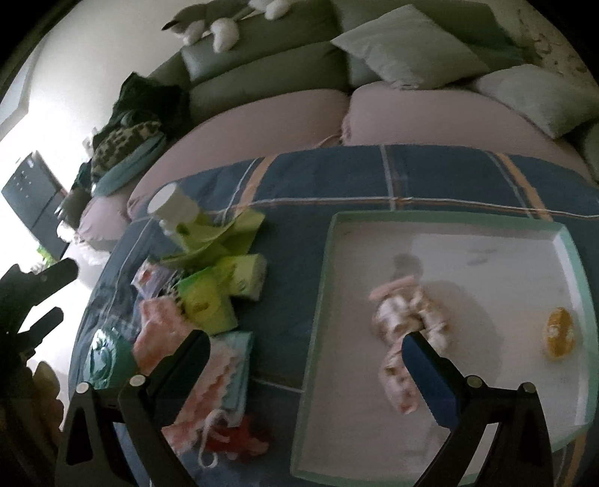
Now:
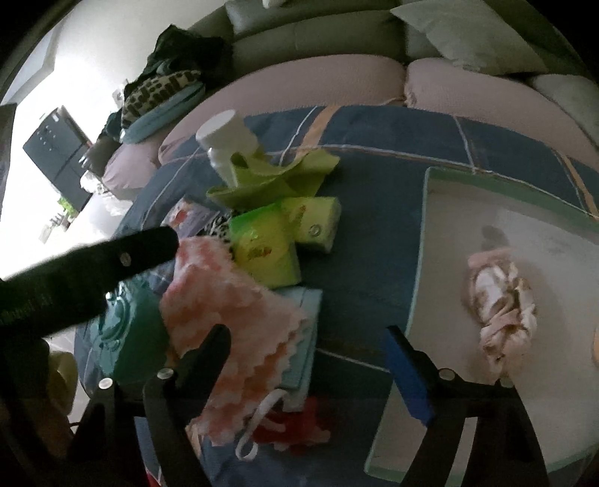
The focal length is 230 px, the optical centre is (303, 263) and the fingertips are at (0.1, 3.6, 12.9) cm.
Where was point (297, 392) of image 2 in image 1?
[235, 412]
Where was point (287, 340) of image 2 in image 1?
[223, 373]
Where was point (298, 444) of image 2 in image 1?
[243, 454]
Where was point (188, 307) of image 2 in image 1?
[151, 352]
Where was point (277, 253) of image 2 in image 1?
[214, 307]
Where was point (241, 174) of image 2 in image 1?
[186, 239]
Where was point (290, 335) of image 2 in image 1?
[225, 369]
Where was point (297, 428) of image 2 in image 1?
[238, 439]
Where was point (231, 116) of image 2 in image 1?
[173, 190]
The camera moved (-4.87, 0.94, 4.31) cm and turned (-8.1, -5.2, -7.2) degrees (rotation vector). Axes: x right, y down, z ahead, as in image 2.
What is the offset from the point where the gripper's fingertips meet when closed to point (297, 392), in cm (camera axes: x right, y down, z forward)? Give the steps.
Same point in image 1: (235, 412)
Lens distortion: too large to triangulate
Depth: about 12.5 cm
Right of the camera: about -0.4 cm
Down from the camera: about 7.9 cm
From the fingertips = (right, down, depth) - fingertips = (-0.4, 7.9, 12.5) - (0.1, 3.6, 12.9) = (-0.5, 4.3, -0.4) cm
Would the fingertips close on that exact spot? no
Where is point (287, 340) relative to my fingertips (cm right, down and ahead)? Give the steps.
Same point in image 1: (223, 373)
Lens distortion: too large to triangulate
Depth: about 13.6 cm
Right of the camera: about -1.0 cm
Down from the camera: about 4.7 cm
From the fingertips = (right, down, depth) - fingertips = (-1.0, 4.7, 13.6) - (0.1, 3.6, 12.9) = (-1.1, 1.1, 0.7) cm
Would the fingertips close on that exact spot? maybe
